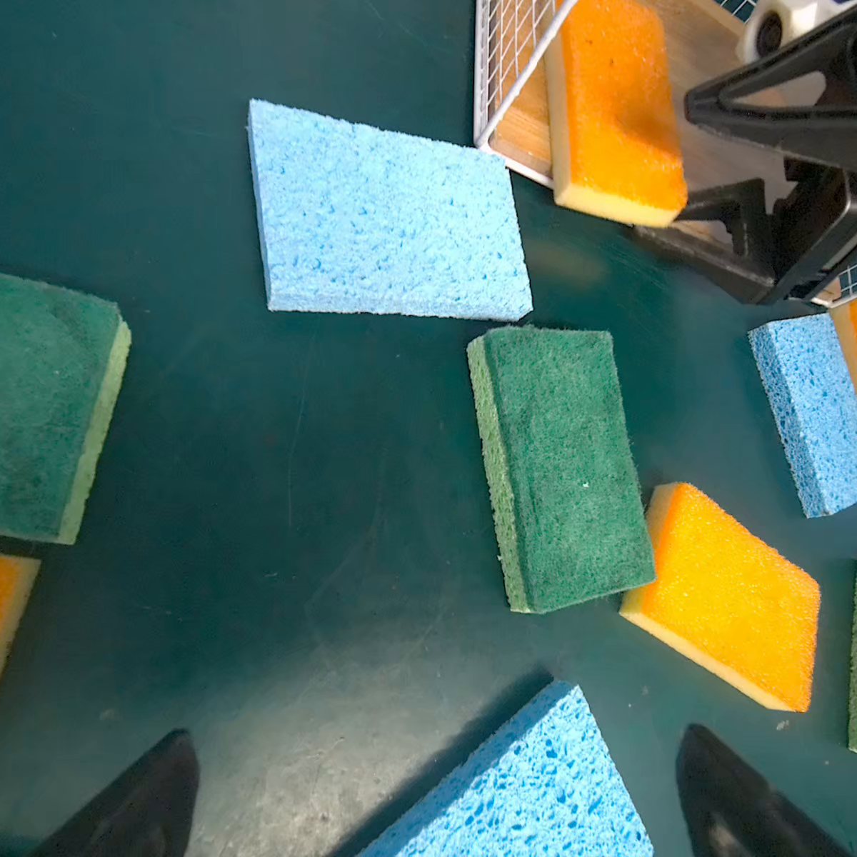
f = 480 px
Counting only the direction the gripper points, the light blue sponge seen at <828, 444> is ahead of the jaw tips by 21.0 cm.
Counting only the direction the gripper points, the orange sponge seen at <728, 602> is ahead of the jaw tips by 11.7 cm.
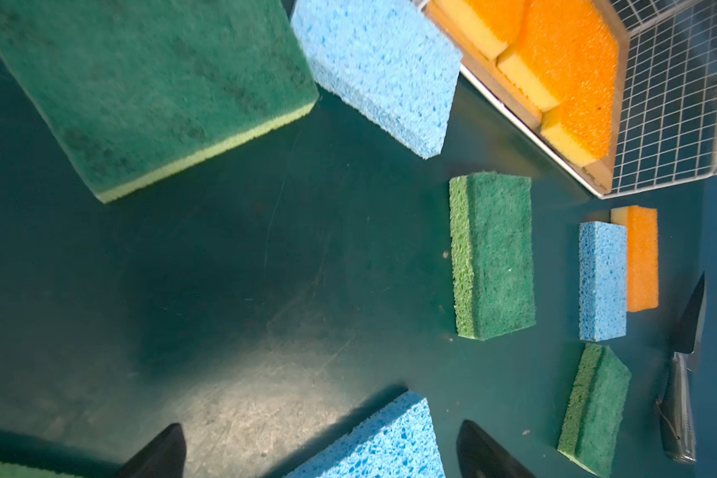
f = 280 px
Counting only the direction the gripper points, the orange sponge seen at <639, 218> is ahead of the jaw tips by 24.3 cm.
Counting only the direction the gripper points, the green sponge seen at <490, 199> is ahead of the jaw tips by 13.6 cm.
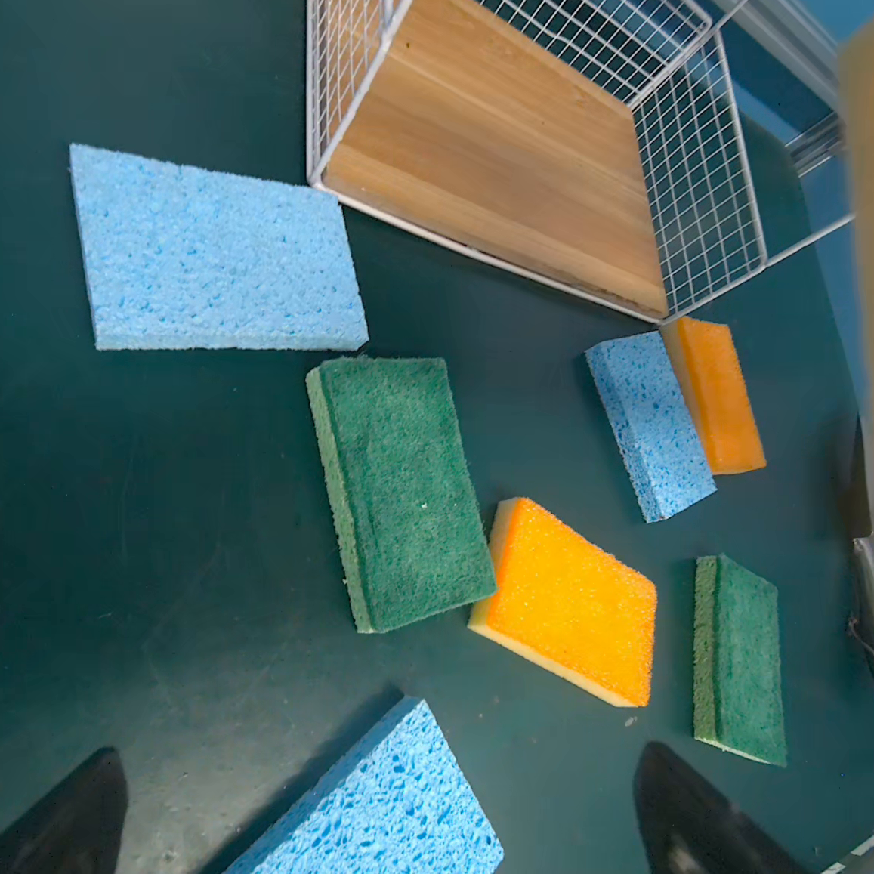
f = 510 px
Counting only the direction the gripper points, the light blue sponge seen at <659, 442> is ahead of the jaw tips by 24.7 cm.
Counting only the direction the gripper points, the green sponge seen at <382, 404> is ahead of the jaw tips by 15.3 cm.
